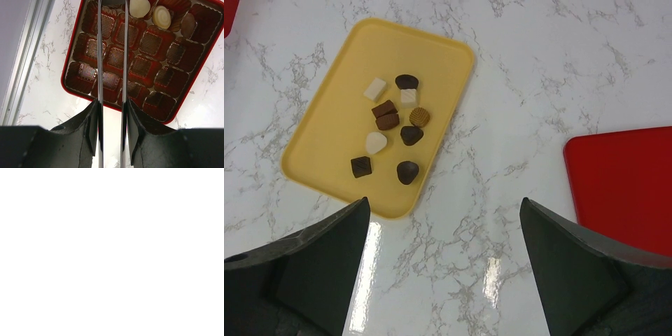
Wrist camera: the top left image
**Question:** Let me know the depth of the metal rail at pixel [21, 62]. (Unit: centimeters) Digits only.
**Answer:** 25.8

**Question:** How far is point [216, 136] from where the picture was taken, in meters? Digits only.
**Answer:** 0.033

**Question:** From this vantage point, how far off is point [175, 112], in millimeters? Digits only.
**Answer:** 204

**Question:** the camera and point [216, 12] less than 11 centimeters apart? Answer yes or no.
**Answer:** no

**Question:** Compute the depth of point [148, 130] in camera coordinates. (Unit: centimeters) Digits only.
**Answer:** 6.8

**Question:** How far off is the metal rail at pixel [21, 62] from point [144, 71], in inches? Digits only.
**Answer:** 9.1

